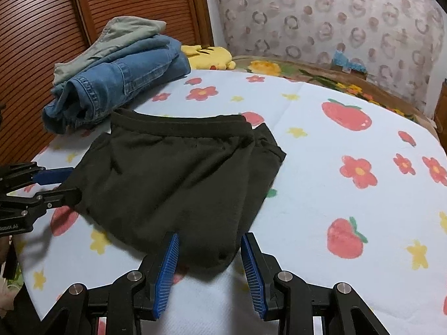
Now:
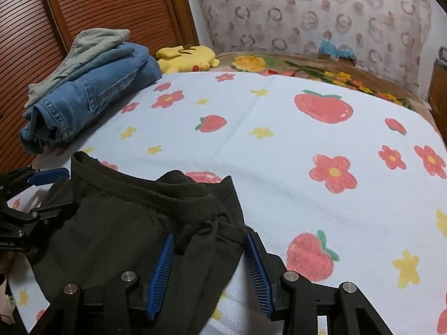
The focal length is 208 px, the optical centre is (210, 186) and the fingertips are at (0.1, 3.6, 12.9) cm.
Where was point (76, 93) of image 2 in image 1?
[113, 75]
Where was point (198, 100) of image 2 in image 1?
[233, 97]
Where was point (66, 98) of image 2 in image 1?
[102, 78]
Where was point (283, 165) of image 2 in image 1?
[318, 161]
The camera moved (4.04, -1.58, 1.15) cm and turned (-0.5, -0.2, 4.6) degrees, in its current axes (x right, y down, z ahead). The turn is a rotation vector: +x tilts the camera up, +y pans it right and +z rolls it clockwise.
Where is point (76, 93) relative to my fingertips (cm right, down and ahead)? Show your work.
In image 1: (113, 75)
Lens distortion: too large to triangulate
Depth ≈ 22.3 cm
Right of the camera ≈ -18.8 cm
Down from the camera ≈ -13.0 cm
From the fingertips = (right, down, depth) - fingertips = (-18.8, -13.0, 22.3) - (0.1, 3.6, 12.9) = (-18.9, -16.6, 9.4) cm
Would the fingertips close on that exact spot? no
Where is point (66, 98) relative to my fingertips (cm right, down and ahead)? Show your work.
In image 1: (102, 78)
Lens distortion: too large to triangulate
Depth ≈ 21.1 cm
Right of the camera ≈ -19.5 cm
Down from the camera ≈ -12.1 cm
From the fingertips = (right, down, depth) - fingertips = (-19.5, -12.1, 21.1) - (0.1, 3.6, 12.9) = (-19.6, -15.7, 8.2) cm
Would the fingertips close on that exact spot? no
